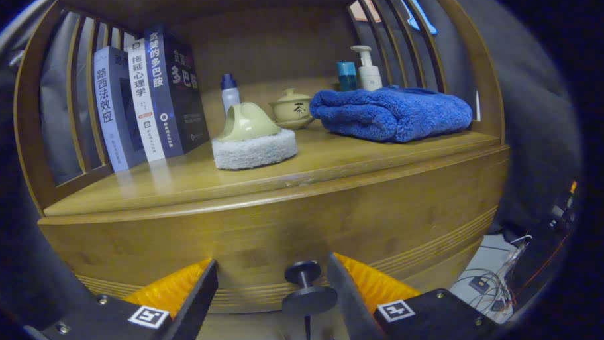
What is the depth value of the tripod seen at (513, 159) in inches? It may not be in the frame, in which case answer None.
None
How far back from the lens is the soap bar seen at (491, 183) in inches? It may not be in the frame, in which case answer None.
None
Does this frame include the countertop?
Yes.
Give me the range from the camera to the point at (361, 321). In inches, please.
Approximately 2.8 inches.
